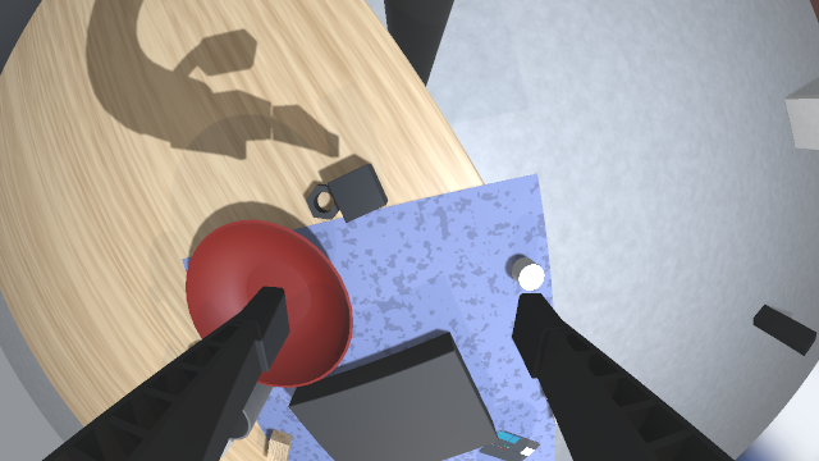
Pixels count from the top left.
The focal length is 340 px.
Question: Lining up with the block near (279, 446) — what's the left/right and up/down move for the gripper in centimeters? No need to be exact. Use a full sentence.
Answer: Aligning the claw with the block near (279, 446) in the gripper's frame takes 18 centimetres to the left and 34 centimetres down.

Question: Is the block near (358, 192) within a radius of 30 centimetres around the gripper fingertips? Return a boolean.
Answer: true

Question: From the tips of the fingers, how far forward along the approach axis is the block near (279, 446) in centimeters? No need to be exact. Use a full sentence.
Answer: The remaining forward travel before the fingers are even with the block near (279, 446) is 20 centimetres.

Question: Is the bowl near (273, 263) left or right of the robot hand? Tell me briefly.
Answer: The bowl near (273, 263) is positioned to the gripper's left.

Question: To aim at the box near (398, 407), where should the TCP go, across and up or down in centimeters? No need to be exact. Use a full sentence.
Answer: Along its own axes, the gripper should go toward the box near (398, 407) by 1 centimetre to the left and 23 centimetres down.

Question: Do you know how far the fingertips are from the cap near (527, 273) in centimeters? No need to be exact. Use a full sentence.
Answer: The cap near (527, 273) is located 26 centimetres from the end effector's fingertips.

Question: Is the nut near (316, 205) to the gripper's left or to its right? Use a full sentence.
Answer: With the gripper as reference, the nut near (316, 205) sits to the left.

